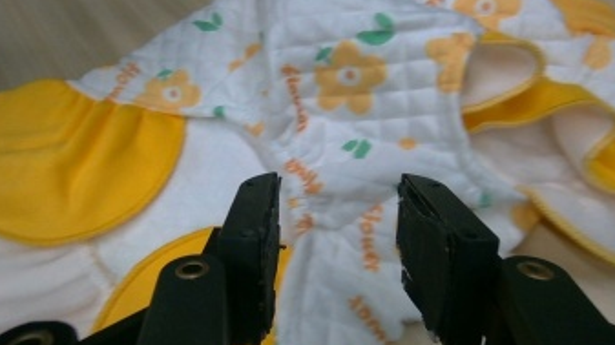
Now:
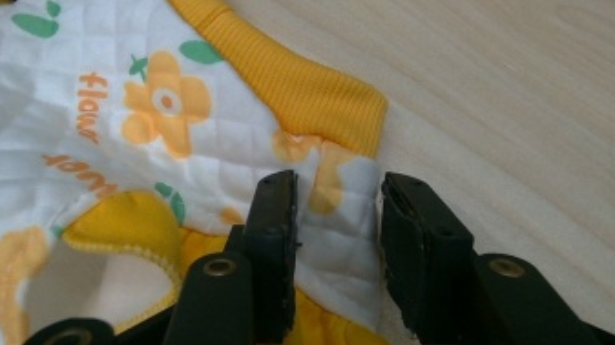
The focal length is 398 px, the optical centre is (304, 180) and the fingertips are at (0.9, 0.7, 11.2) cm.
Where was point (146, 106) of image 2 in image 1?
[469, 10]
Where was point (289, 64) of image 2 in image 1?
out of view
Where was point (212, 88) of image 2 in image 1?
out of view
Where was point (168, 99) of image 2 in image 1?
[488, 4]
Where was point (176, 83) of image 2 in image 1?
out of view
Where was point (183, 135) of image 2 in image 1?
[493, 26]
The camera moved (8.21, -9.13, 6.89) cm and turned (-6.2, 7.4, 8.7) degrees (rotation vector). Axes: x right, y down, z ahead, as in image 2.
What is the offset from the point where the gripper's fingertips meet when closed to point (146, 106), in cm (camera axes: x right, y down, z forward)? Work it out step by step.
In image 1: (469, 10)
Lens distortion: small
Without the rotation = (469, 10) rotated by (6.2, -7.4, -8.7) degrees = (388, -55)
Shift in x = 388 - 146 = 242 px
Pixels from centre = 388 - 304 = 84 px
Depth = (focal length · move right - pixels from centre · move ahead) / shift = (398 · 8.21 - 84 · 6.89) / 242 = (3267.58 - 578.76) / 242 = 2688.82 / 242 = 11.1 cm
Right of the camera = (x - centre x) · depth / focal length = (146 - 304) · 11.1 / 398 = -4.4 cm
Down from the camera = (y - centre y) · depth / focal length = (106 - 180) · 11.1 / 398 = -2.1 cm
From the fingertips = (right, down, depth) - fingertips = (-4.4, -2.1, 11.1) - (0.9, 0.7, 11.2) = (-5.3, -2.8, -0.1) cm
Is that point where the fingertips would close? no
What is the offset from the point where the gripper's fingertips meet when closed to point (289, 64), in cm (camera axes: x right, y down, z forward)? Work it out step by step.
In image 1: out of view, so can't triangulate
Estimated depth ≈ 9.7 cm
Right of the camera = (x - centre x) · depth / focal length = (289 - 304) · 9.7 / 398 = -0.4 cm
Down from the camera = (y - centre y) · depth / focal length = (64 - 180) · 9.7 / 398 = -2.8 cm
From the fingertips = (right, down, depth) - fingertips = (-0.4, -2.8, 9.7) - (0.9, 0.7, 11.2) = (-1.3, -3.5, -1.5) cm
Is that point where the fingertips would close? no
